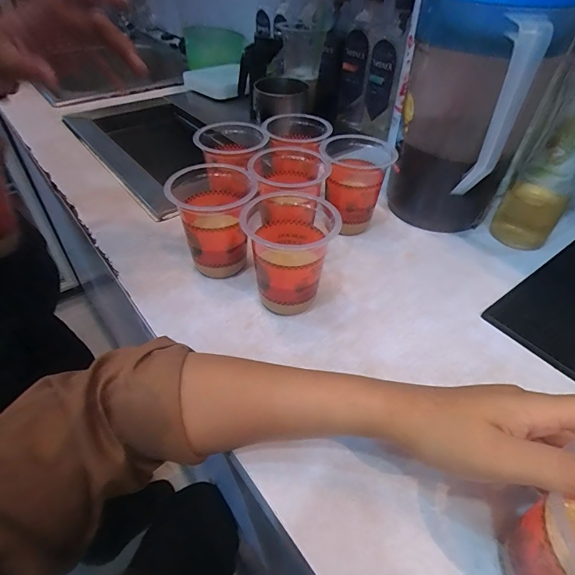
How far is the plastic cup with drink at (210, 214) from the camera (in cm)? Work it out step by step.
Endpoints: (210, 163), (210, 278)
True size ≈ 12.7 cm
Size in pixels = 278 − 163 = 115 px
Focal length ≈ 380 px
Depth = focal length × true size ÷ size in pixels = 380 × 12.7 ÷ 115 = 42.0 cm
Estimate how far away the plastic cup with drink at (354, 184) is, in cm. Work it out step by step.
Endpoints: (356, 134), (356, 234)
True size ≈ 12.7 cm
Size in pixels = 234 − 134 = 100 px
Depth = focal length × true size ÷ size in pixels = 380 × 12.7 ÷ 100 = 48.3 cm
